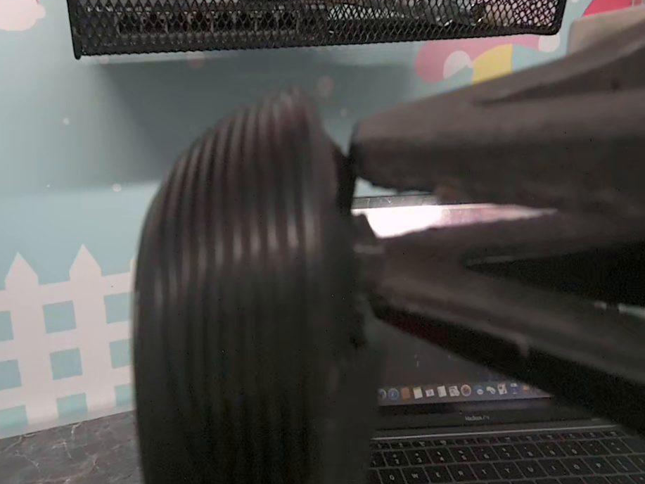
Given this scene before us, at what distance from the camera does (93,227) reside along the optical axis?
1.449 feet

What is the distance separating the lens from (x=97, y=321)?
46.7cm

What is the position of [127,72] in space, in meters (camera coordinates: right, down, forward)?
(-0.188, -0.153, 0.421)

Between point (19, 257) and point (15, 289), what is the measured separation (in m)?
0.032

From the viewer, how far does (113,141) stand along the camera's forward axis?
430mm

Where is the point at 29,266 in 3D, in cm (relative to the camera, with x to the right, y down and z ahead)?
(-28.8, 2.3, 42.3)

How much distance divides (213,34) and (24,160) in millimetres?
244

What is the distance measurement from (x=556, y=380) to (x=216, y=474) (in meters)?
0.041

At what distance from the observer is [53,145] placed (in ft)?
1.333

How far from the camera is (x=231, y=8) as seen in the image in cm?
28.5

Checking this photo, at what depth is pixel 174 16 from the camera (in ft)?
0.886

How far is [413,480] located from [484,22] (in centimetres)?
33.8

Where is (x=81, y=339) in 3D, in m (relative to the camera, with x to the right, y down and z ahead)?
(-0.254, 0.096, 0.464)

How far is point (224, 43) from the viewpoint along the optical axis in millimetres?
290

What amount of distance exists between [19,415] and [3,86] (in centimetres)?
31.3

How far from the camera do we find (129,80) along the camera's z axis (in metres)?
0.423

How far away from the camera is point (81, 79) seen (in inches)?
15.92
